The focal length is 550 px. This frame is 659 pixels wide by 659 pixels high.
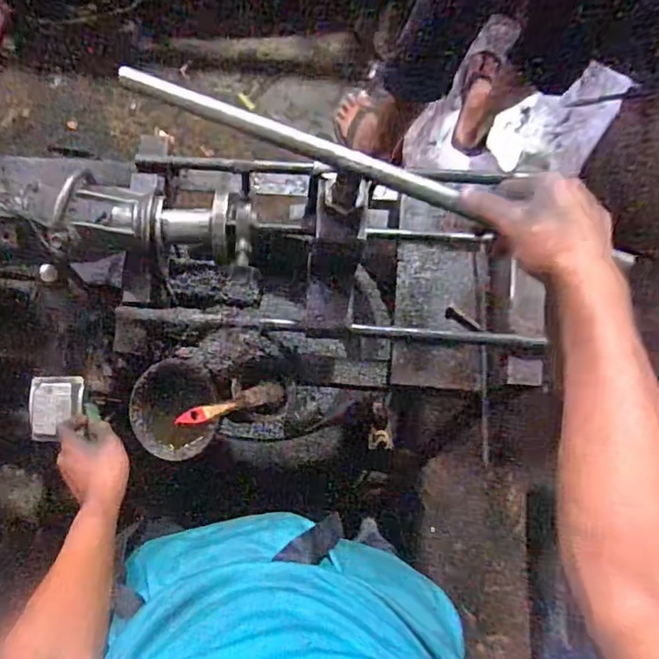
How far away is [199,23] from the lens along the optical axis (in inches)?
62.59

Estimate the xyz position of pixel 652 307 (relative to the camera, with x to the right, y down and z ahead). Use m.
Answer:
(0.857, -0.036, 1.743)

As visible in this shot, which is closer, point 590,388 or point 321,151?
point 590,388

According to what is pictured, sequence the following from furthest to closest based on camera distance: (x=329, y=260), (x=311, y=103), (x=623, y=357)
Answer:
(x=311, y=103)
(x=329, y=260)
(x=623, y=357)

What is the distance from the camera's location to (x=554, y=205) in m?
0.46

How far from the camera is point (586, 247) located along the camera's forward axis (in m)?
0.45

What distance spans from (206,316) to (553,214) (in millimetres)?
395

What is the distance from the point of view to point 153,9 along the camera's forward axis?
1.56 metres

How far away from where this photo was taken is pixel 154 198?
2.127 ft

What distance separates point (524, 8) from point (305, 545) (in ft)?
4.63

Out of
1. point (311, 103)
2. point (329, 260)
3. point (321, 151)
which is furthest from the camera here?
point (311, 103)

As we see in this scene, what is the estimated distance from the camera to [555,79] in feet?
4.91

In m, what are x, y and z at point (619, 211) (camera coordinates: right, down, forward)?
(0.791, -0.309, 1.826)

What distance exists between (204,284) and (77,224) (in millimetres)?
229

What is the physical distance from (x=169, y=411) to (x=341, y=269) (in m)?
0.28

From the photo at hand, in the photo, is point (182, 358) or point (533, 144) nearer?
point (182, 358)

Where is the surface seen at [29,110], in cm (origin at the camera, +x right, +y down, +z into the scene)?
(-85.8, -60.8, 151.5)

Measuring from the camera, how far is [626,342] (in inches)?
16.33

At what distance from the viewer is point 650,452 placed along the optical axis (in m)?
0.38

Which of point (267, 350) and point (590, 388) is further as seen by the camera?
point (267, 350)

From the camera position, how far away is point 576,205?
0.47m

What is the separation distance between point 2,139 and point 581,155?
1.54m

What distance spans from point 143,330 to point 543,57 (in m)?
1.25
